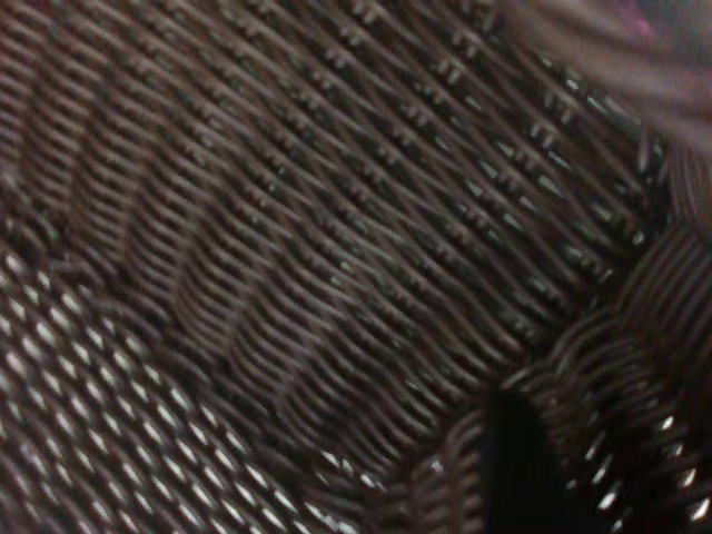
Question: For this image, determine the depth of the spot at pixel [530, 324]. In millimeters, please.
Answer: The camera is 170mm from the spot at pixel [530, 324].

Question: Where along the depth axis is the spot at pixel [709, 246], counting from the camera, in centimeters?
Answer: Its depth is about 14.0cm.

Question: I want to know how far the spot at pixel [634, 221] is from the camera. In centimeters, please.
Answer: The spot at pixel [634, 221] sits about 15.6cm away.

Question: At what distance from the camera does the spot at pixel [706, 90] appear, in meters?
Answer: Roughly 0.138m.

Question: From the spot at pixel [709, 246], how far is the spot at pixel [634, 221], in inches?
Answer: Straight line: 0.8in.

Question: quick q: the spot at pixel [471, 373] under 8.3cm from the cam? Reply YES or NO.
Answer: NO.

